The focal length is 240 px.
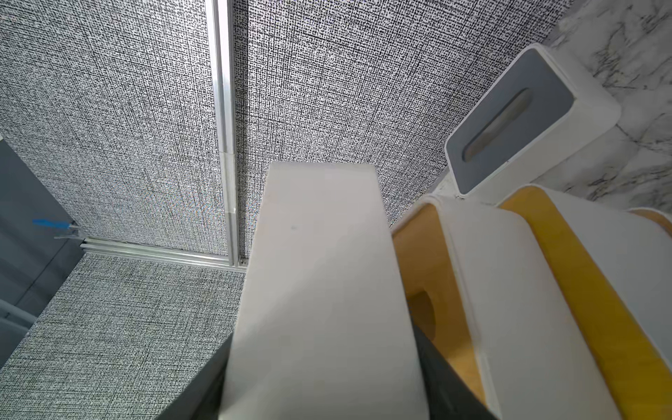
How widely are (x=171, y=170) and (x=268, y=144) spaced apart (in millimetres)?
261

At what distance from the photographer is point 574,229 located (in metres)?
0.119

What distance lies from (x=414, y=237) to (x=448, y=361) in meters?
0.080

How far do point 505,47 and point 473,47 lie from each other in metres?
0.051

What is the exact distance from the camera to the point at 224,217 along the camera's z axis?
2.114 feet

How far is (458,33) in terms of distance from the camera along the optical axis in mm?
372

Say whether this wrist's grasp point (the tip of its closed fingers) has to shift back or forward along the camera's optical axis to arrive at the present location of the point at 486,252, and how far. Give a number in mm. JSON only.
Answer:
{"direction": "forward", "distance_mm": 22}

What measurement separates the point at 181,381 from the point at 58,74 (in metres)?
0.622

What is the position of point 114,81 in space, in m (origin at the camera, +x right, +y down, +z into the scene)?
(-0.391, -0.210, 0.430)

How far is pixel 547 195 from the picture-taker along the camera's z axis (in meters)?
0.132

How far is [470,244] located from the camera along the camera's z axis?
11.7 cm

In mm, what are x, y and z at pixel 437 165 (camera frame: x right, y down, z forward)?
(252, -82, 538)

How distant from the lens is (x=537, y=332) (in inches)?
4.03

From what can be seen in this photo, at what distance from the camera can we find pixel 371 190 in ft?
0.383

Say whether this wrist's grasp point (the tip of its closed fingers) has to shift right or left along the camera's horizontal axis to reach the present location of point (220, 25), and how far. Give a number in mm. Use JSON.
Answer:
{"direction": "left", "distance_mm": 159}

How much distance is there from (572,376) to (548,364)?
0.035 ft

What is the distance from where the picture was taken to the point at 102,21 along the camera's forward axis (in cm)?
36.7

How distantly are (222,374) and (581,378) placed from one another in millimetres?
140

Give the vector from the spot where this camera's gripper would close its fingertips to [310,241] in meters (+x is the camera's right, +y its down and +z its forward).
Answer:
(-0.008, -0.036, 0.002)

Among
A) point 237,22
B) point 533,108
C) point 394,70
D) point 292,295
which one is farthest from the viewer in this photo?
point 394,70

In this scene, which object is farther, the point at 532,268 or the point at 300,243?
the point at 532,268

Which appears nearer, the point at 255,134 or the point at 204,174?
the point at 255,134

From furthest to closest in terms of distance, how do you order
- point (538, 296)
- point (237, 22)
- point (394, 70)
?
point (394, 70)
point (237, 22)
point (538, 296)

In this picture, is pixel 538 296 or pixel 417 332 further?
pixel 538 296

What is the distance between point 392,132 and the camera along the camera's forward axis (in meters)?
0.494

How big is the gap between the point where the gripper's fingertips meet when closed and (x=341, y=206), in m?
0.052

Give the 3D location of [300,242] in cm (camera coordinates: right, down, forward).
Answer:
(-1.1, 1.5, 9.6)
